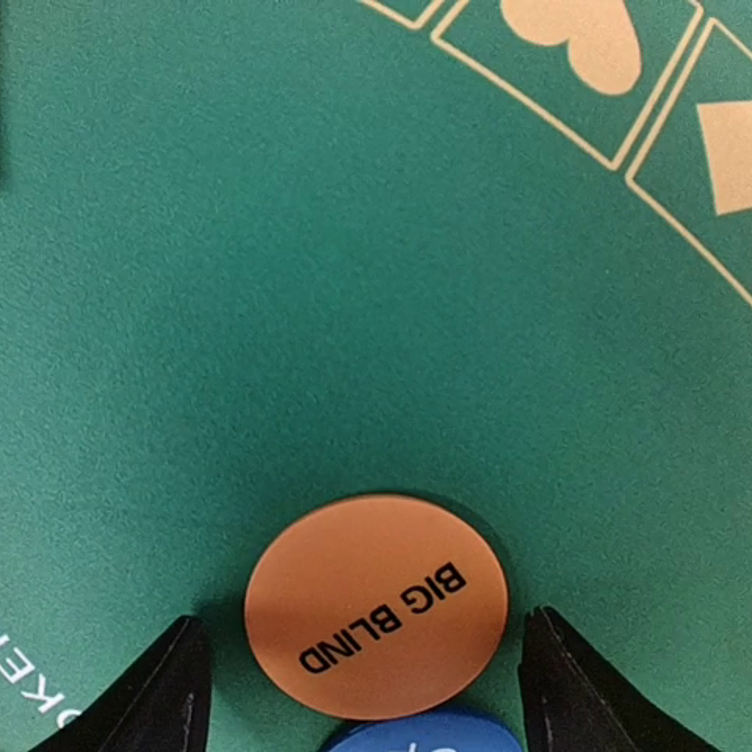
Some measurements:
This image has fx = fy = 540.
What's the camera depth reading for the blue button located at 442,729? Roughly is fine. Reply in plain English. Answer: Around 9 centimeters.
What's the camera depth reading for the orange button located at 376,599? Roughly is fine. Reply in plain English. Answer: Around 9 centimeters.
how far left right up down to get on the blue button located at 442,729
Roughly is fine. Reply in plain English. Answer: Jog 2 centimeters to the right and 2 centimeters down.
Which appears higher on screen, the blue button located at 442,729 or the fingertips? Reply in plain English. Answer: The fingertips are higher in the frame.
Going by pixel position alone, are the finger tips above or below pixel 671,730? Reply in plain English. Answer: In the 2D image, the finger tips are above pixel 671,730.
